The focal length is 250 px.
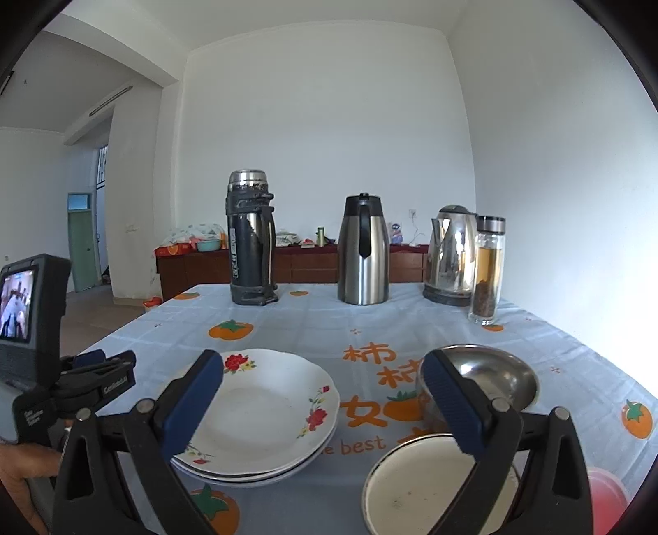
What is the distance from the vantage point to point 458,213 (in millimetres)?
540

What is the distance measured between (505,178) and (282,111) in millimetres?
2445

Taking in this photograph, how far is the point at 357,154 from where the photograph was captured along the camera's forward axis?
94.99 inches

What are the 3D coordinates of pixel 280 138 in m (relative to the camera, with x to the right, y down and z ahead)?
(-0.457, -1.581, 2.434)

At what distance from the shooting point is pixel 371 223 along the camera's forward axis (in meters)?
0.549

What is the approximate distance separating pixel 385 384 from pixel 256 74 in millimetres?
3439

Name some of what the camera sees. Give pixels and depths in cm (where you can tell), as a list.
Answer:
- steel bowl (490, 379): 20.5 cm
- pink bowl (605, 506)
- steel carafe (364, 251): 52.7 cm
- white enamel bowl (436, 486)
- glass tea bottle (487, 272)
- dark tall thermos (251, 239): 57.2 cm

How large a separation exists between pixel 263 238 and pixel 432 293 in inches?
17.33

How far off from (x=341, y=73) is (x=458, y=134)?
1521 millimetres

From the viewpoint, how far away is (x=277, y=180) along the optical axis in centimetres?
253.9

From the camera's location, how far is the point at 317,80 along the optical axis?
2.234 metres

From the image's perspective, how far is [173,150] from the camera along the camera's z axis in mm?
2505

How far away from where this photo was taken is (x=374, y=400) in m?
0.258

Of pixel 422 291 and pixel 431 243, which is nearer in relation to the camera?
pixel 431 243

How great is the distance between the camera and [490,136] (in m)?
1.827

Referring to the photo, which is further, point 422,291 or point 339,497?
point 422,291

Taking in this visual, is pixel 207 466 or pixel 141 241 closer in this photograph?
pixel 207 466

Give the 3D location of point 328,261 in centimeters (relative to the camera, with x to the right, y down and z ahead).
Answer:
(6.5, -18.6, 230.0)
